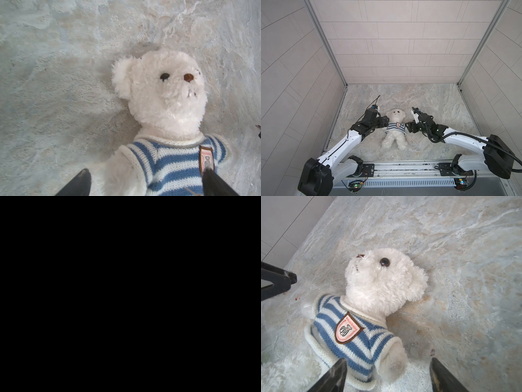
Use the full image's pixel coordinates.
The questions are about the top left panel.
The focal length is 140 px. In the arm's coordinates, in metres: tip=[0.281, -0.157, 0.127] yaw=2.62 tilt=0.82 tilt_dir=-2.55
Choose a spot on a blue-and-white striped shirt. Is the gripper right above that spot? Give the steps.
Blue-and-white striped shirt: at (170, 163)
Where the gripper would land: (124, 164)
Gap right in the image: about 0.052 m
Gap up in the image: about -0.005 m
Image right, in the arm's axes = (cos(yaw), sin(yaw)) = (cos(2.62), sin(2.62)) = (-0.867, 0.498)
Image up, in the arm's axes = (-sin(yaw), cos(yaw)) = (-0.498, -0.867)
Move = gap right * image right + gap up * image up = 0.052 * (-0.867, 0.498) + (-0.005) * (-0.498, -0.867) = (-0.043, 0.030) m
New position = tip + move = (0.281, -0.157) + (-0.043, 0.030) = (0.238, -0.127) m
Distance to move = sqrt((-0.043)^2 + 0.030^2) = 0.052 m
Lined up (within 0.02 m)? 0.052 >= 0.02, so no
